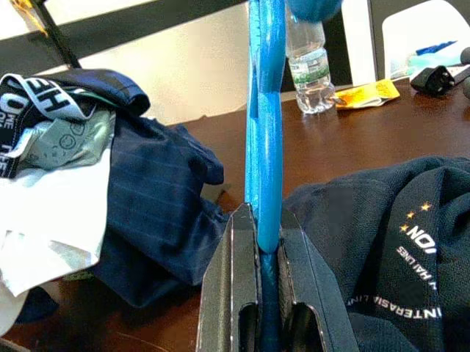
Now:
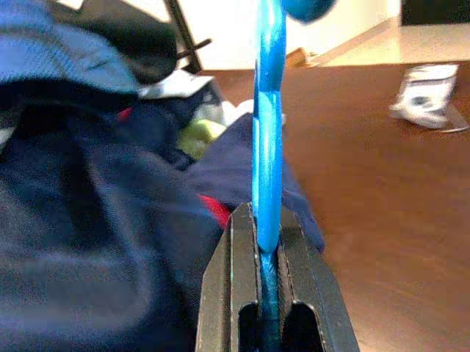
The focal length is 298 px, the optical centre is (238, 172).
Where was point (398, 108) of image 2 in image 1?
hidden
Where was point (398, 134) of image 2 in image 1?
hidden
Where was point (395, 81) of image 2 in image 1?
hidden
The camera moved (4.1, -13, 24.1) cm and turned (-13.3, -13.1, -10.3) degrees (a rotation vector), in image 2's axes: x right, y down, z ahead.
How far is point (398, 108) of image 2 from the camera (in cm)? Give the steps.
In image 1: hidden, so can't triangulate
Depth ≈ 36.2 cm
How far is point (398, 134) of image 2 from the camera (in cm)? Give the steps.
In image 1: hidden, so can't triangulate
Depth ≈ 33.7 cm
